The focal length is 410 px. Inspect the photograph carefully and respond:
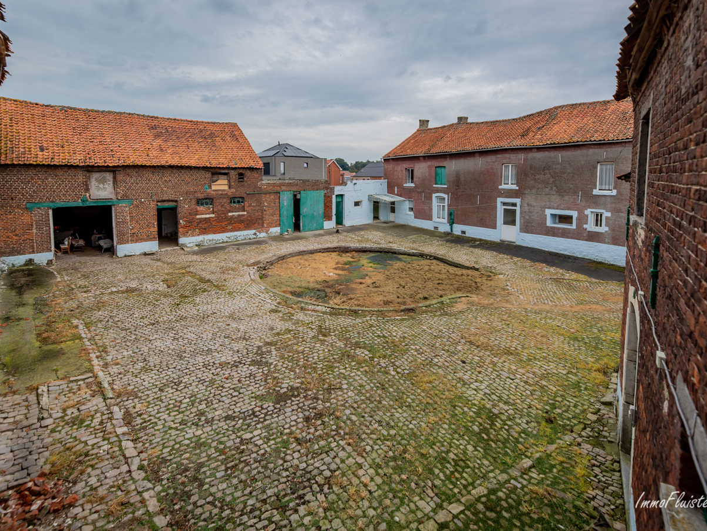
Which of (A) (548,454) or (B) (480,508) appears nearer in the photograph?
(B) (480,508)

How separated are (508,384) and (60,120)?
2177 centimetres

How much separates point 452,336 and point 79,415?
7.68 metres

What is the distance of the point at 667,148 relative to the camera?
3889 millimetres

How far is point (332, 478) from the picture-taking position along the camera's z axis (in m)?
5.46

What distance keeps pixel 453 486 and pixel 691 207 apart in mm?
4276

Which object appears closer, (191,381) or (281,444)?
(281,444)

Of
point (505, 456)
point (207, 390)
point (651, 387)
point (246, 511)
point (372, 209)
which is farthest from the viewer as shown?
point (372, 209)

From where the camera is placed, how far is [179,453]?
592cm

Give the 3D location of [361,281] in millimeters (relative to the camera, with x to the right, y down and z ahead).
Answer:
(312, 625, 15997)

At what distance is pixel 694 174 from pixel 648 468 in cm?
254

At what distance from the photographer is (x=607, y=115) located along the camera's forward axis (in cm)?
1985

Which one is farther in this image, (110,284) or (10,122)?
(10,122)

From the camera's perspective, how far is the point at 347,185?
2916cm

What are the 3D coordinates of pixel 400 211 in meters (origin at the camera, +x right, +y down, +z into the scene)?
(3.55, -4.02, 30.84)

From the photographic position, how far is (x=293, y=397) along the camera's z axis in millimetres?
7337

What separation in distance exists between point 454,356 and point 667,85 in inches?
245

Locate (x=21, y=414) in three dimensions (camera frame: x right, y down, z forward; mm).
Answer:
(-5229, 2344, 6604)

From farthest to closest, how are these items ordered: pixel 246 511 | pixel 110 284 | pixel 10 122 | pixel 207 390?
pixel 10 122, pixel 110 284, pixel 207 390, pixel 246 511

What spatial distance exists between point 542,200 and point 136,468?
69.9 ft

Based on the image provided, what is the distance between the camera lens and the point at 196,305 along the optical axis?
12264mm

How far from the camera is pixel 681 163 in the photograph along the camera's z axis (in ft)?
10.5

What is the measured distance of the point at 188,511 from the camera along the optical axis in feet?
16.1
